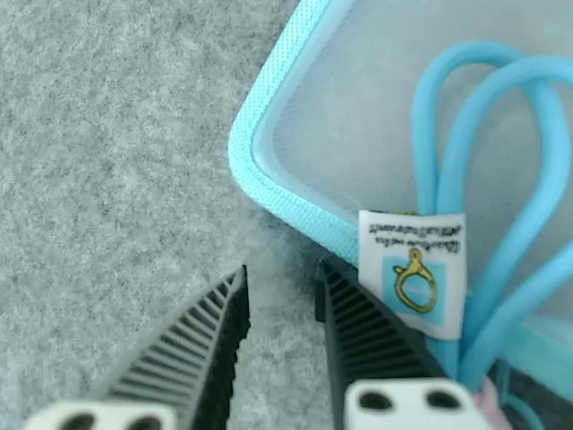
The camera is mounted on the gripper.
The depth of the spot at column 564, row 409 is 11 cm.
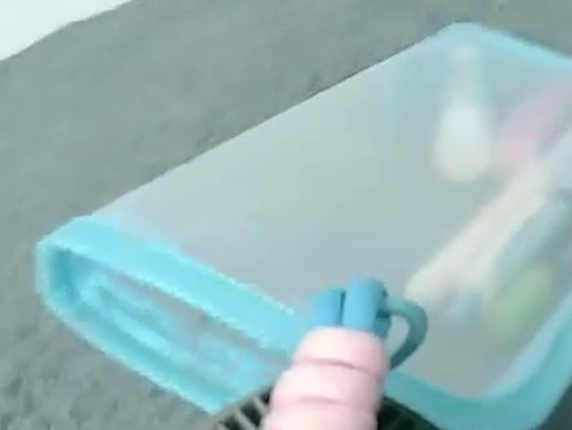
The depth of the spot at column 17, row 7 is 46 cm.
